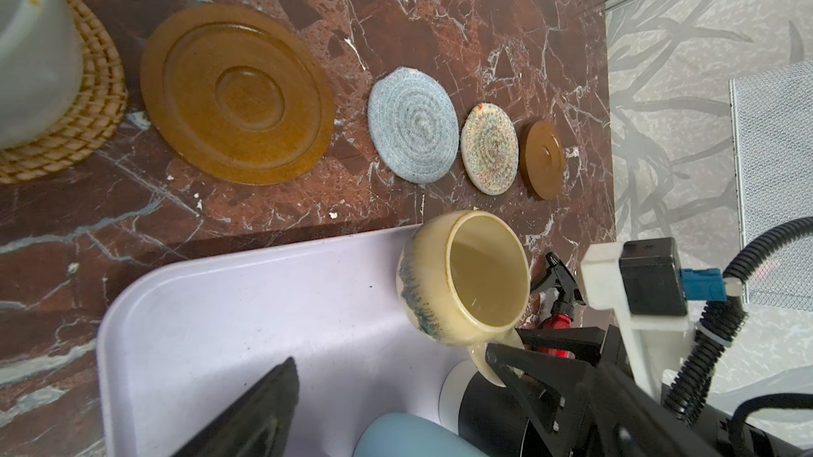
the light blue cup @ (x=406, y=450) forward distance from tips along the approach axis (mm):
64
the amber-brown coaster @ (x=236, y=91) left or right of hand:
left
end effector lateral offset to the light blue cup @ (x=406, y=450) (mm; positive means right):
-25
Image up/down needed from the gripper axis for the amber-brown coaster @ (x=236, y=91):
up
